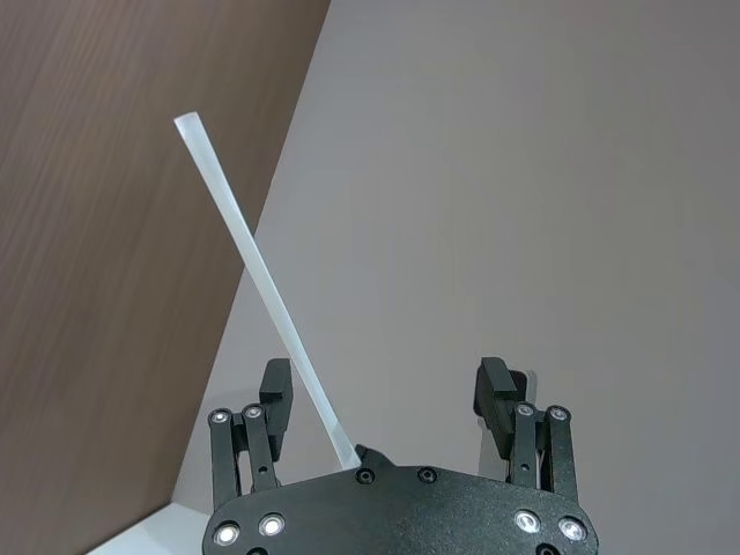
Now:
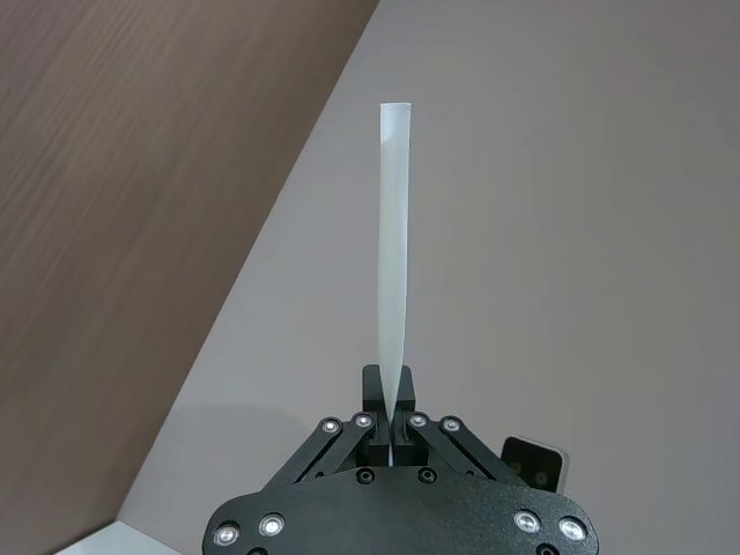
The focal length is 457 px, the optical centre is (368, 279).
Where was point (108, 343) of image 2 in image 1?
[130, 342]
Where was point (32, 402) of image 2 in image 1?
[73, 400]
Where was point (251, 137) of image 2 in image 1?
[231, 134]
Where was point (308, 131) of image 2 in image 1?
[288, 120]
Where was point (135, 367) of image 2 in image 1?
[161, 362]
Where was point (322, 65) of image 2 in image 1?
[290, 54]
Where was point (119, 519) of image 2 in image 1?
[174, 501]
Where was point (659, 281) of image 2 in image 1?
[646, 210]
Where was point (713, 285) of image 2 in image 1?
[701, 205]
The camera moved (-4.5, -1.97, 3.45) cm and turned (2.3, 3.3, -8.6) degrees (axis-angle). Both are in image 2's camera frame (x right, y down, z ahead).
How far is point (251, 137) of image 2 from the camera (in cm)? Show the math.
Same point in image 1: (231, 134)
Lens distortion: small
Without the rotation = (231, 134) rotated by (-2.3, -3.3, 8.6) degrees = (226, 131)
Shift in x = 226 - 251 = -25 px
Pixels from centre = 226 - 368 = -142 px
Depth = (focal length * move right - pixels from centre * move ahead) / shift = (457 * (-4.5) - (-142) * 3.45) / (-25) = (-2056.5 - (-489.9)) / (-25) = -1566.6 / (-25) = 62.7 cm
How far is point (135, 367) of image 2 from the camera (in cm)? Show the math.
Same point in image 1: (161, 362)
Lens distortion: small
Without the rotation = (161, 362) rotated by (-2.3, -3.3, 8.6) degrees = (115, 349)
Shift in x = 115 - 135 = -20 px
Pixels from centre = 115 - 368 = -253 px
Depth = (focal length * move right - pixels from centre * move ahead) / shift = (457 * (-4.5) - (-253) * 3.45) / (-20) = (-2056.5 - (-872.85)) / (-20) = -1183.65 / (-20) = 59.2 cm
